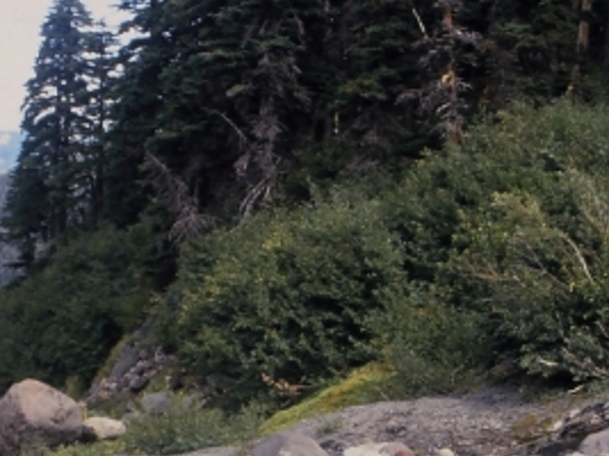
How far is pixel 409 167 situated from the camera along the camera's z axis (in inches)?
898

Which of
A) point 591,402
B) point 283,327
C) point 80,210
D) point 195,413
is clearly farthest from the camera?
point 80,210

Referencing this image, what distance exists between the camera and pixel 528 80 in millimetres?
22950

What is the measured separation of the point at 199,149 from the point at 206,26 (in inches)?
122

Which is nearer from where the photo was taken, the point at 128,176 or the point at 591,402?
the point at 591,402

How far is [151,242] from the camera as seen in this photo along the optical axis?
30203 millimetres

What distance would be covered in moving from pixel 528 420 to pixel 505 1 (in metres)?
14.2

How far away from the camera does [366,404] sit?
1370 cm

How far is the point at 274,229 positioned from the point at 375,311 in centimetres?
433

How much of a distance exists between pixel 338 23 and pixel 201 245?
8035 millimetres

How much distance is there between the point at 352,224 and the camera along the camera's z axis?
1854 centimetres

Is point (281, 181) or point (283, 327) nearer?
point (283, 327)

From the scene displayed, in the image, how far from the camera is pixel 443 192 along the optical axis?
1884 cm

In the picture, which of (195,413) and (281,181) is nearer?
(195,413)

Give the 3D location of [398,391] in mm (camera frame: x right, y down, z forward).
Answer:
(1151, 2009, 13940)

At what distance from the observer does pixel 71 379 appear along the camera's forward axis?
101 ft

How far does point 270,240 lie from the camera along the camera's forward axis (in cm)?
1950

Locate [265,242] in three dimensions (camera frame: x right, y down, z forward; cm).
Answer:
(-65, 27, 1966)

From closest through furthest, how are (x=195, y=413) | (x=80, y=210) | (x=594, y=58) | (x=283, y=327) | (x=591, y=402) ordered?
(x=591, y=402)
(x=195, y=413)
(x=283, y=327)
(x=594, y=58)
(x=80, y=210)

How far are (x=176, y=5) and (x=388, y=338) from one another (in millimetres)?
15590

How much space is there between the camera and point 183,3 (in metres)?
28.4

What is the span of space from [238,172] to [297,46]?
3.23 metres

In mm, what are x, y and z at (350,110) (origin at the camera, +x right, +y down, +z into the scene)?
(1063, -2666, 26576)
